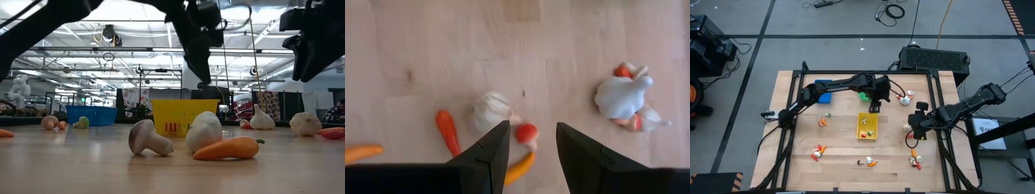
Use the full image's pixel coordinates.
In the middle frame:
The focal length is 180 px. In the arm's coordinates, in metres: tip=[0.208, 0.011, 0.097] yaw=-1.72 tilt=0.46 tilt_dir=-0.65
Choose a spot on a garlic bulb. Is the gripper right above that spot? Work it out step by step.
Garlic bulb: pixel (489, 110)
Where the gripper would land: (506, 117)
Offset right in the picture ≈ -0.024 m
Offset up in the picture ≈ 0.010 m
Picture right, in the arm's axes = (cos(yaw), sin(yaw)) = (cos(-1.72), sin(-1.72)) = (-0.149, -0.989)
Picture up, in the arm's axes = (-sin(yaw), cos(yaw)) = (0.989, -0.149)
Move = offset right × picture right + offset up × picture up = -0.024 × (-0.149, -0.989) + 0.010 × (0.989, -0.149) = (0.013, 0.022) m
Target = tip + move = (0.208, 0.011) + (0.013, 0.022) = (0.221, 0.033) m
Length of the move = √(0.013² + 0.022²) = 0.026 m
Lined up (within 0.02 m)? 0.026 ≥ 0.02, so no
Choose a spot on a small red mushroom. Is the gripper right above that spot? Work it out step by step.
Small red mushroom: pixel (528, 133)
Where the gripper would land: (506, 117)
Offset right in the picture ≈ 0.023 m
Offset up in the picture ≈ -0.019 m
Picture right, in the arm's axes = (cos(yaw), sin(yaw)) = (cos(-1.72), sin(-1.72)) = (-0.149, -0.989)
Picture up, in the arm's axes = (-sin(yaw), cos(yaw)) = (0.989, -0.149)
Move = offset right × picture right + offset up × picture up = 0.023 × (-0.149, -0.989) + (-0.019) × (0.989, -0.149) = (-0.022, -0.020) m
Target = tip + move = (0.208, 0.011) + (-0.022, -0.020) = (0.186, -0.009) m
Length of the move = √((-0.022)² + (-0.020)²) = 0.030 m
Lined up (within 0.02 m)? 0.030 ≥ 0.02, so no
